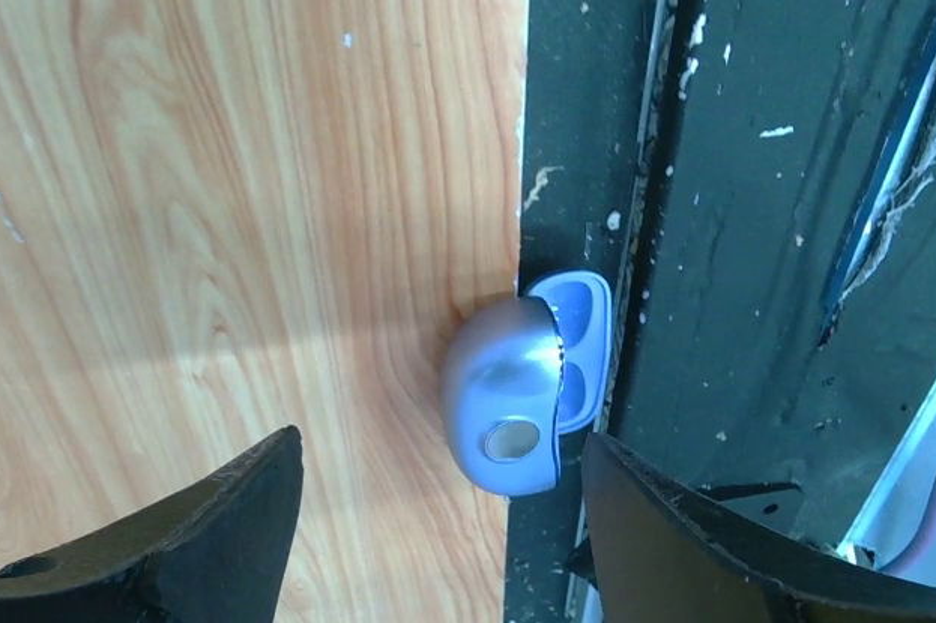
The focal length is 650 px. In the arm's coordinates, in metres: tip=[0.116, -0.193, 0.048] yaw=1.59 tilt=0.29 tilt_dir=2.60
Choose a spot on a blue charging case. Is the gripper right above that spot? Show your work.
Blue charging case: at (526, 361)
Going straight down, the gripper lands at: (418, 336)
Error right in the image ≈ 0.025 m
Error up in the image ≈ 0.006 m, ignoring height (the point only appears below the landing spot because of the viewpoint)
Image right, in the arm's axes = (cos(yaw), sin(yaw)) = (cos(1.59), sin(1.59)) = (-0.019, 1.000)
Image up, in the arm's axes = (-sin(yaw), cos(yaw)) = (-1.000, -0.019)
Move = error right × image right + error up × image up = 0.025 × (-0.019, 1.000) + 0.006 × (-1.000, -0.019) = (-0.006, 0.025) m
Goal = tip + move = (0.116, -0.193) + (-0.006, 0.025) = (0.110, -0.168) m
Distance to move = √((-0.006)² + 0.025²) = 0.026 m
Lined up (within 0.02 m)? 0.026 ≥ 0.02, so no
